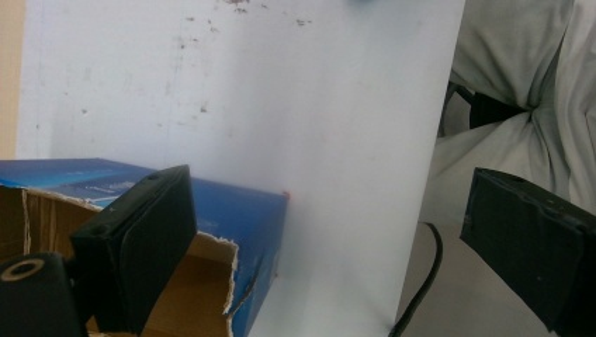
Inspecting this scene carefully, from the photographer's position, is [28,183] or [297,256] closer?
[28,183]

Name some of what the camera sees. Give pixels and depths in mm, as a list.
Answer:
- box (242, 216): 239 mm

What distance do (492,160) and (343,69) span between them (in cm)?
27.8

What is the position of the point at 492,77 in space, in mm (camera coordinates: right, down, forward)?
(301, -141, 470)

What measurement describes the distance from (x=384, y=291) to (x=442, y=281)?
794mm

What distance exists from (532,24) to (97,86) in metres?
0.572

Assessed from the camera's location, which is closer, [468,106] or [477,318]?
[468,106]

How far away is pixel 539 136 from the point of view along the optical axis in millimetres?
436

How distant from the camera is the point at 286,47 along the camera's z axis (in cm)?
33.1

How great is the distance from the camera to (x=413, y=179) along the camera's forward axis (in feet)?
1.071

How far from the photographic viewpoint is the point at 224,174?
1.157ft

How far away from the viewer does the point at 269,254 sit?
0.281m

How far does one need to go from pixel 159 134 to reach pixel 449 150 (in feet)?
1.348

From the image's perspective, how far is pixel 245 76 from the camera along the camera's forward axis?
0.340 m

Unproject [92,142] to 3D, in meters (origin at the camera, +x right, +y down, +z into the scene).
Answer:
(-0.254, -0.032, 0.373)

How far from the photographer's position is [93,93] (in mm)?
366

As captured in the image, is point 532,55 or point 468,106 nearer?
point 532,55

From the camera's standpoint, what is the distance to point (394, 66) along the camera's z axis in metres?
0.319
